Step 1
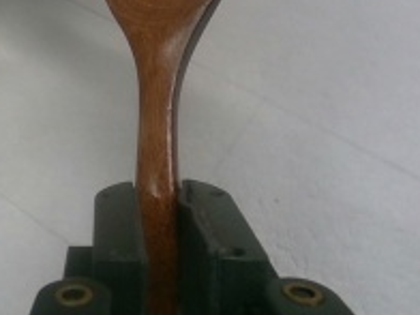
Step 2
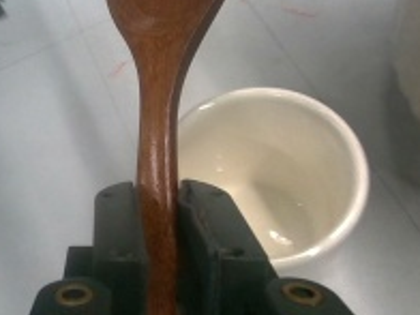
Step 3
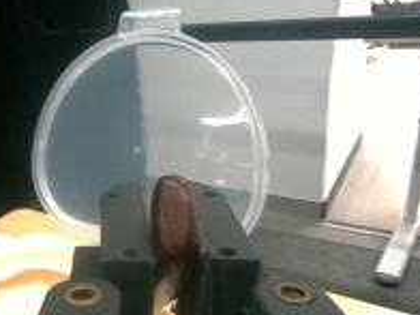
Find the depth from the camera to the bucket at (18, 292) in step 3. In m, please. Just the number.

0.275

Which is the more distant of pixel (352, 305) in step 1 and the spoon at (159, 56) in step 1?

pixel (352, 305) in step 1

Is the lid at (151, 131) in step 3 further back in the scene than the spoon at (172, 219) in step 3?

Yes.

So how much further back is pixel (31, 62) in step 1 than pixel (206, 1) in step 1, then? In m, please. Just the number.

0.086

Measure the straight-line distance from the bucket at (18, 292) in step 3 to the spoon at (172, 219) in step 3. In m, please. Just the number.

0.229

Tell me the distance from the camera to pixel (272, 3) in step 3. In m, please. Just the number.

1.618

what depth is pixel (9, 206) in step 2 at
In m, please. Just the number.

0.228

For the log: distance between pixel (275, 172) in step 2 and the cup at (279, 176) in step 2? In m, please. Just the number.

0.003

